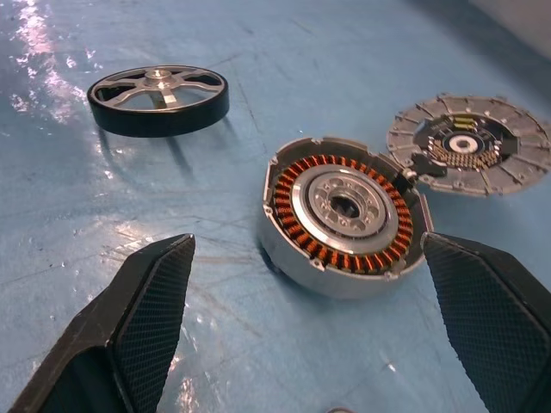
- depth to the spot at pixel column 230, row 339: 6in
- depth to the spot at pixel column 317, row 265: 6in
- depth to the spot at pixel column 467, row 120: 9in
